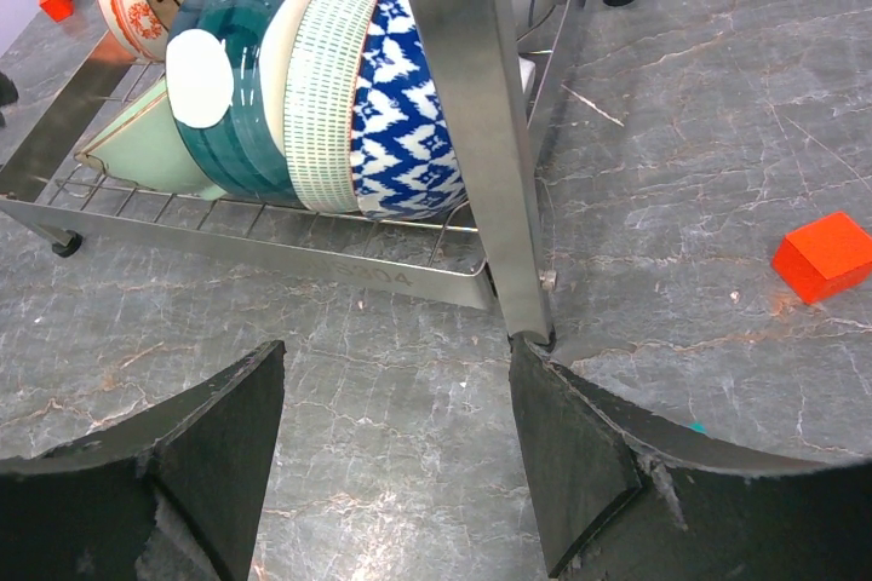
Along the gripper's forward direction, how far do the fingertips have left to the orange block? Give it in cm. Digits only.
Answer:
6.5
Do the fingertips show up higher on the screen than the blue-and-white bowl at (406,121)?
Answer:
no
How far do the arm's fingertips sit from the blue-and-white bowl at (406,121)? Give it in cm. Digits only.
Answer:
9.0
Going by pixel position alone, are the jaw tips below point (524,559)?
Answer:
no
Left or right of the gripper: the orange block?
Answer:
right
